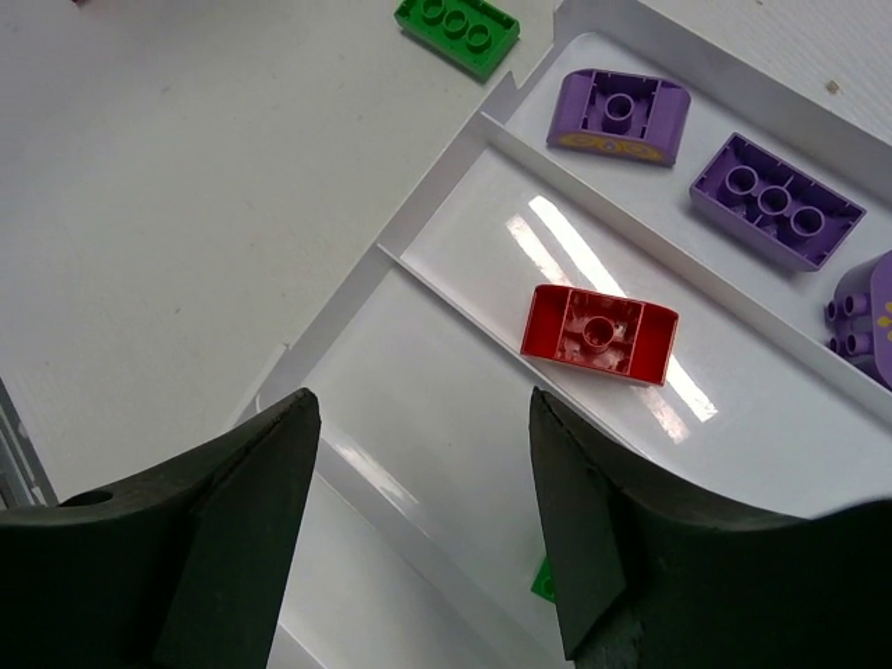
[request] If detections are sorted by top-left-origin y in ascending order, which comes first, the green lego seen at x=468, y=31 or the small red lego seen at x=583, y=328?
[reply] the green lego
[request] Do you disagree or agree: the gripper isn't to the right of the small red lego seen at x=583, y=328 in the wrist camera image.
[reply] agree
